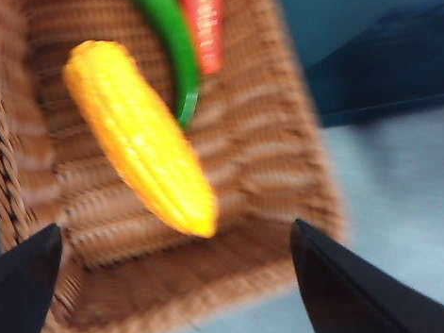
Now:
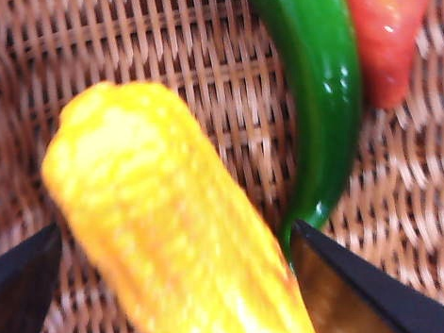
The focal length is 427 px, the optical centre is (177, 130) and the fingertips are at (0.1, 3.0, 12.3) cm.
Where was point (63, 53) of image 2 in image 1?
[57, 46]
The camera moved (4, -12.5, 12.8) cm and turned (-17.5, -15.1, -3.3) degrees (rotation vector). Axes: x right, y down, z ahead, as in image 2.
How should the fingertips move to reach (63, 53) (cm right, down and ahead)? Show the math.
Same point in image 1: (57, 46)
Lens distortion: small
With the camera's turn undone = (57, 46) rotated by (17.5, 15.1, 3.3) degrees = (176, -101)
Disparity in y = -101 - 53 = -154 px
Pixels from centre = -101 - 130 = -231 px
Depth = (focal length × move down - pixels from centre × move ahead) / disparity = (427 × (-12.5) - (-231) × 12.8) / (-154) = (-5337.5 - (-2956.8)) / (-154) = -2380.7 / (-154) = 15.5 cm
Right of the camera = (x - centre x) × depth / focal length = (63 - 177) × 15.5 / 427 = -4.1 cm
Down from the camera = (y - centre y) × depth / focal length = (53 - 130) × 15.5 / 427 = -2.8 cm
From the fingertips = (right, down, depth) - fingertips = (-4.1, -2.8, 15.5) - (0.1, 3.0, 12.3) = (-4.2, -5.8, 3.2) cm
If I closed now, would that point be between the fingertips? no
